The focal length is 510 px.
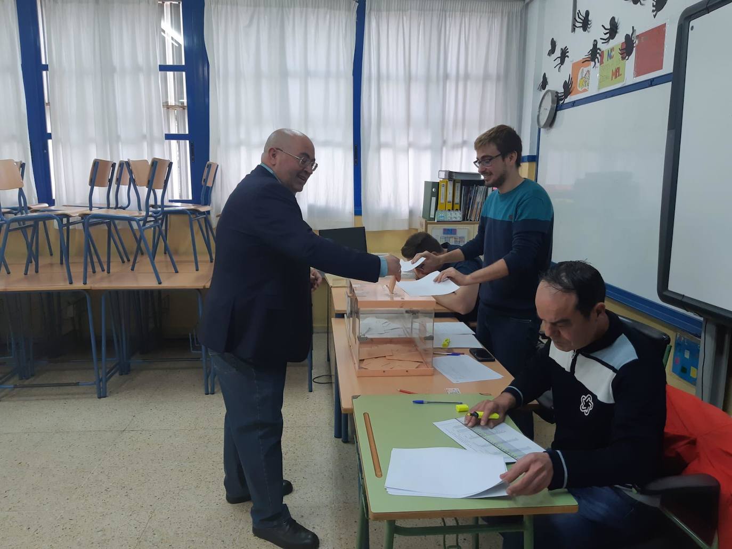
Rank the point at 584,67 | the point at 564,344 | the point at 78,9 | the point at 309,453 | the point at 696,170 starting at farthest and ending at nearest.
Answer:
1. the point at 78,9
2. the point at 584,67
3. the point at 309,453
4. the point at 696,170
5. the point at 564,344

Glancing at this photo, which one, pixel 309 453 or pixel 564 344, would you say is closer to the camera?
pixel 564 344

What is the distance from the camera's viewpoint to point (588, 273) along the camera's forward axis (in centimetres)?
126

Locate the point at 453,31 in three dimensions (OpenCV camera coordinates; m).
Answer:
(0.74, -2.07, 4.36)

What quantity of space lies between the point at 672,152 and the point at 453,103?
2.69 meters

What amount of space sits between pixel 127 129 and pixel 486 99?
3.05m

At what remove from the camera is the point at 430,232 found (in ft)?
13.8

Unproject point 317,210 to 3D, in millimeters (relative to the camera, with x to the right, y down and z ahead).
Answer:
(-420, -557, 4473)

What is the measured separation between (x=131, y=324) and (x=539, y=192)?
370cm

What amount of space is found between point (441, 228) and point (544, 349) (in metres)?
2.74

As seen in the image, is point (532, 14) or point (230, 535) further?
point (532, 14)

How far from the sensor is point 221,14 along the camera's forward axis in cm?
419

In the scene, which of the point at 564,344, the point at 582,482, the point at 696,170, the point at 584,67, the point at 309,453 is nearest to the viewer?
the point at 582,482

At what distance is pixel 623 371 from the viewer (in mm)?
1239

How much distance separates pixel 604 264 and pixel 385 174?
2.15 m

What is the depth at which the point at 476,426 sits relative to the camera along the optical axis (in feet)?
4.55

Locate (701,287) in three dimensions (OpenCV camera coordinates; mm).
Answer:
(1256, 50, 1923)

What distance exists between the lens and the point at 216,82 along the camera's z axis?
4.25 metres

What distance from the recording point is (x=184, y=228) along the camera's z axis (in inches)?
177

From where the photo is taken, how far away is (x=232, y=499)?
7.47 feet

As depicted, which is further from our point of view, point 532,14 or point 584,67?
point 532,14

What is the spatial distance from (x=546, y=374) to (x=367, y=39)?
3.64 meters

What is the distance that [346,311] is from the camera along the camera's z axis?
96.3 inches
